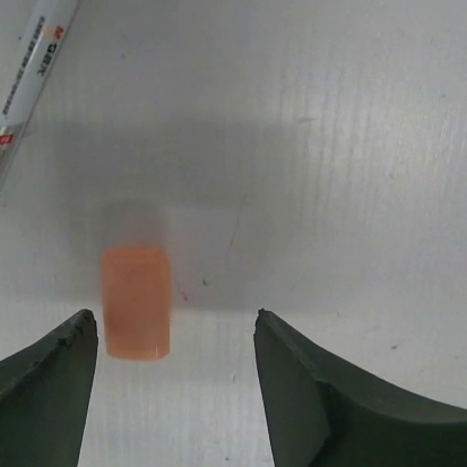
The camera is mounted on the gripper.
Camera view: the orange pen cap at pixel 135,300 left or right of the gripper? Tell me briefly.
My answer: left.
